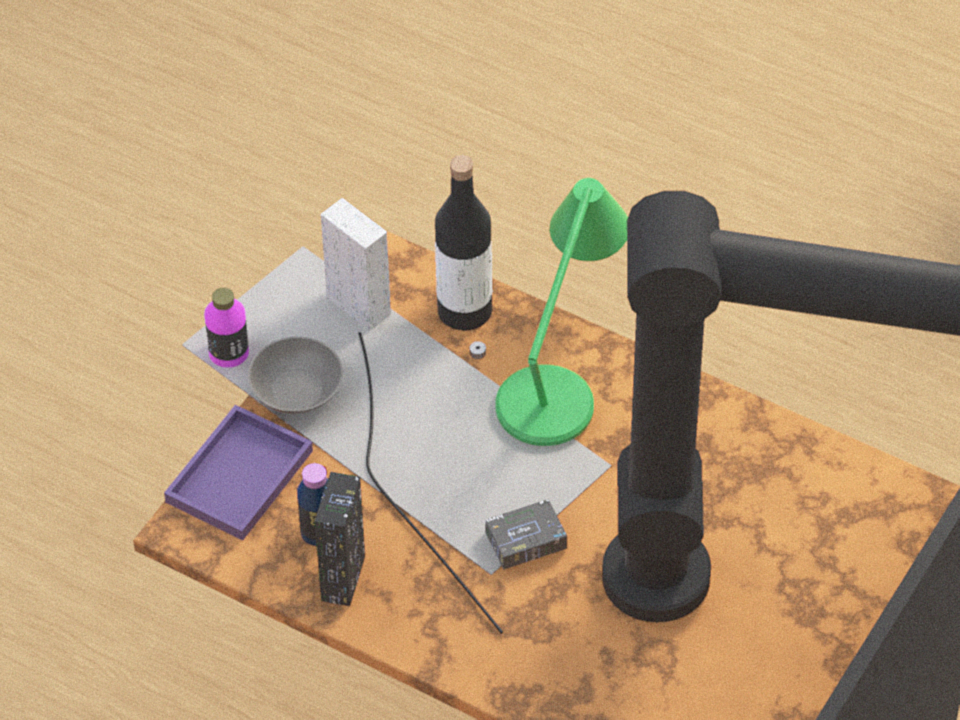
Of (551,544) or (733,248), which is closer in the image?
(733,248)

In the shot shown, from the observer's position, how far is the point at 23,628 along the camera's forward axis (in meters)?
5.35

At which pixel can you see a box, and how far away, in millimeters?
(340, 538), 4341 millimeters

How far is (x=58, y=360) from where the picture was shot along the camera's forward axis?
223.53 inches

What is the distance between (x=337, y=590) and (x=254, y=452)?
273 millimetres

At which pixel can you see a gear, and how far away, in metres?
(477, 350), 4.703 metres

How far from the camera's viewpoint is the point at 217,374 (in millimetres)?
5656

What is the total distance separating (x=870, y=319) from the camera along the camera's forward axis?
398.7cm

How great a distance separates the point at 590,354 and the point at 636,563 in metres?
0.41

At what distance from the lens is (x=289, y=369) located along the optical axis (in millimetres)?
4691

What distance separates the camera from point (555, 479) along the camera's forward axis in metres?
4.58

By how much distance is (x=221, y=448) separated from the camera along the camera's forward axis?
15.140ft

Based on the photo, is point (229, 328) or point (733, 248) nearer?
point (733, 248)

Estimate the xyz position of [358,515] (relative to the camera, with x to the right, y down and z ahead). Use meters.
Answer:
(-0.155, 0.198, 4.402)

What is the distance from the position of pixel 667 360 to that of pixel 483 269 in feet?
2.13

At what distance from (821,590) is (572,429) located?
403 mm

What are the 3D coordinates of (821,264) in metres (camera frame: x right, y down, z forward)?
(0.391, -0.109, 3.958)

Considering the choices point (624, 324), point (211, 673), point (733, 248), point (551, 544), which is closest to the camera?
point (733, 248)

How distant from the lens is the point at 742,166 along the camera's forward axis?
5.93 meters
